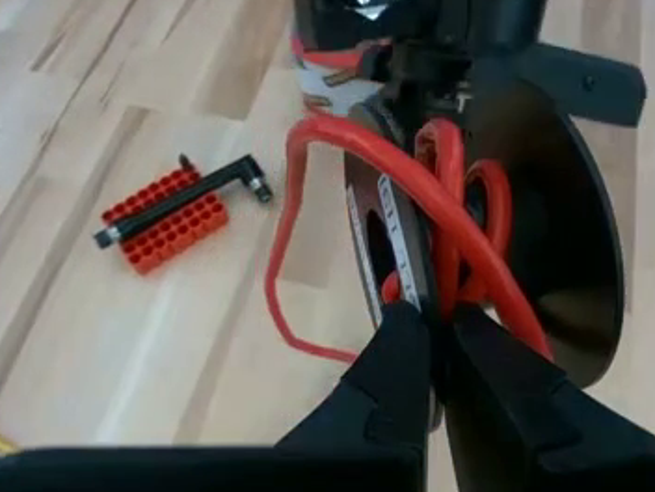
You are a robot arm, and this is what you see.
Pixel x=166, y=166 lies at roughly 408 millimeters from the camera.
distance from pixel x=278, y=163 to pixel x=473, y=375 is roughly 339 millimeters
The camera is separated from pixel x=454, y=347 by 85 millimeters.
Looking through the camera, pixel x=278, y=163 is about 403 millimeters away.
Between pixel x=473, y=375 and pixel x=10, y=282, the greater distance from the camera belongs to pixel x=10, y=282.
